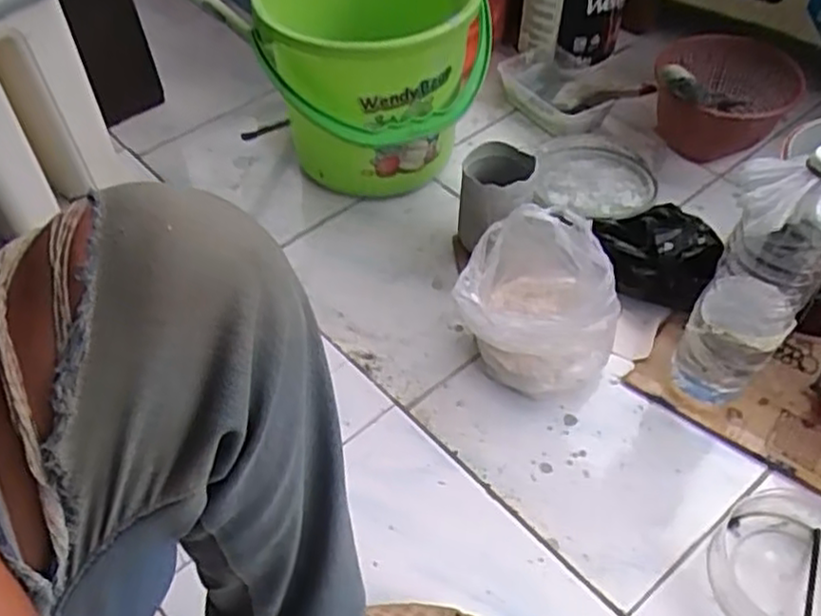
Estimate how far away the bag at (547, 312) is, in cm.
78.3
